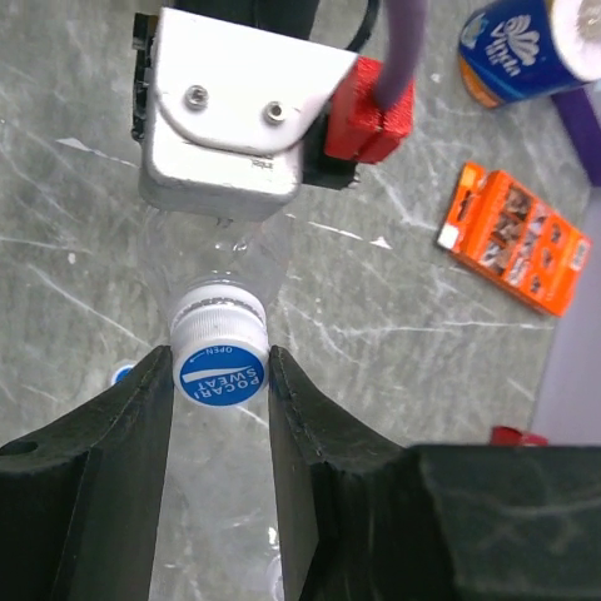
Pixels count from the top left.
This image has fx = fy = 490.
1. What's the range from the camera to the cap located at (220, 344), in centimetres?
13.6 centimetres
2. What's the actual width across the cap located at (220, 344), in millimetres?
27 millimetres
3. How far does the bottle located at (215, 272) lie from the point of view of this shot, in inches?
6.4 inches
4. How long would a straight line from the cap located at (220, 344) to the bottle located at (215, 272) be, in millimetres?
34 millimetres
